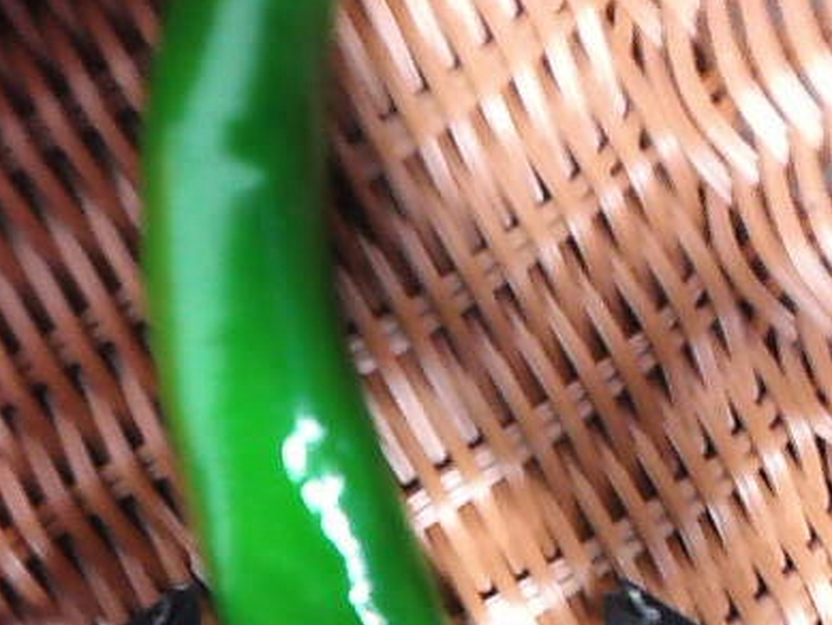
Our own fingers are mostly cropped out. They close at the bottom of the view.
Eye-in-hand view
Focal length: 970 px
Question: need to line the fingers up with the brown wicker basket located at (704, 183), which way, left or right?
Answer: Right.

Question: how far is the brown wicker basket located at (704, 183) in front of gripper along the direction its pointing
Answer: 2.0 centimetres.

